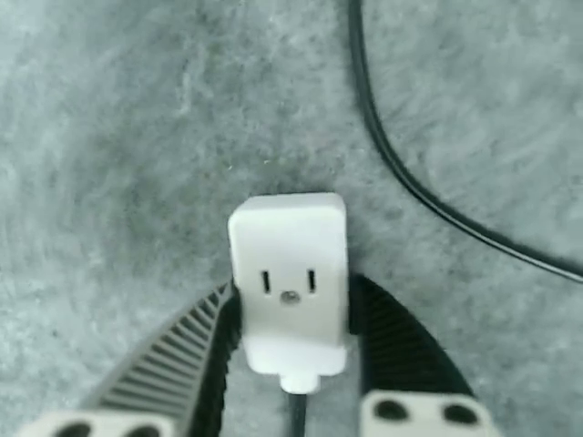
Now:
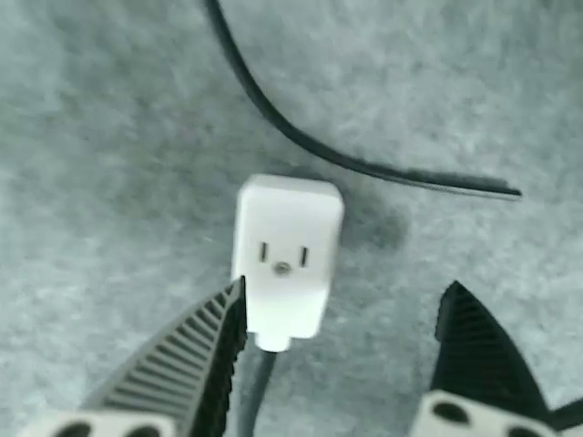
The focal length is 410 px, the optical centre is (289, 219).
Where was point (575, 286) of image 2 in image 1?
out of view
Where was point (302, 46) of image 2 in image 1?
[478, 60]
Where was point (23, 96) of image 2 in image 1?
[155, 99]
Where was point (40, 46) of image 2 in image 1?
[181, 48]
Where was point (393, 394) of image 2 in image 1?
out of view
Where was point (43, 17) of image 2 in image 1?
[189, 16]
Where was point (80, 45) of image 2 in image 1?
[225, 48]
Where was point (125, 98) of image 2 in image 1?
[265, 109]
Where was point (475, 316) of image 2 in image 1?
on the gripper
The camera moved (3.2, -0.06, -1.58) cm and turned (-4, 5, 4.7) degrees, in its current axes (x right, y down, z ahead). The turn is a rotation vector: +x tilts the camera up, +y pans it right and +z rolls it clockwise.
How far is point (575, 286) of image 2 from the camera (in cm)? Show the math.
Match in image 1: out of view, so can't triangulate
Depth: about 14.5 cm
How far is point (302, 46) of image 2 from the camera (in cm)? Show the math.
Match in image 1: (478, 60)
Lens distortion: small
Corrected for the turn = (478, 60) rotated by (4, -5, -4.7) degrees = (427, 19)
Shift in x = 427 - 302 = 125 px
Pixels from centre = 427 - 289 = 138 px
Depth = (focal length * move right - pixels from centre * move ahead) / shift = (410 * 3.2 - 138 * (-1.58)) / 125 = (1312 - (-218.04)) / 125 = 1530.04 / 125 = 12.2 cm
